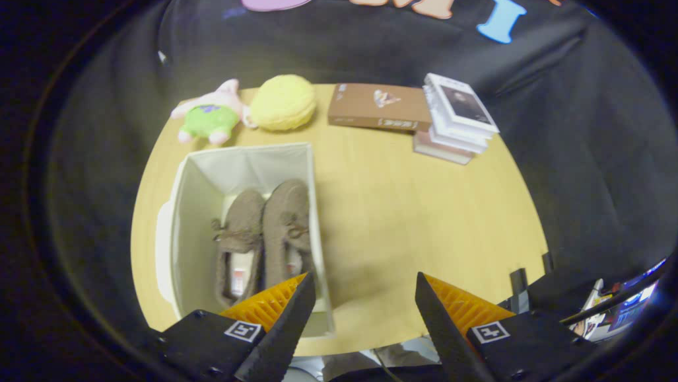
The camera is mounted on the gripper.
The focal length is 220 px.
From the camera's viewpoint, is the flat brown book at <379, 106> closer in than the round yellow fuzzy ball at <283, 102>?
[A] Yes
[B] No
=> [B] No
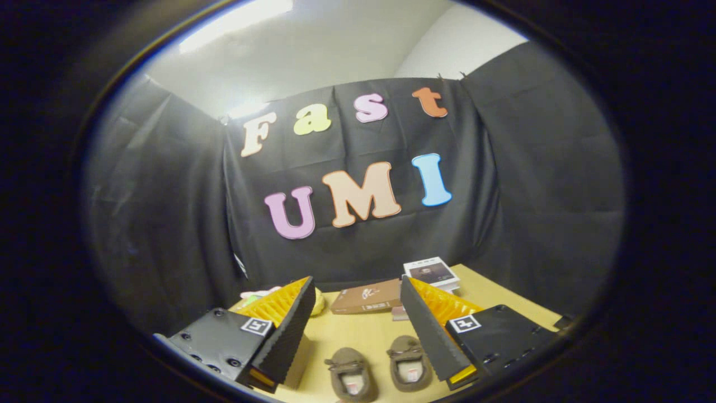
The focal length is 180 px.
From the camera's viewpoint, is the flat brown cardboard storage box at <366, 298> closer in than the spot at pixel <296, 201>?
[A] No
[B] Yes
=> [B] Yes
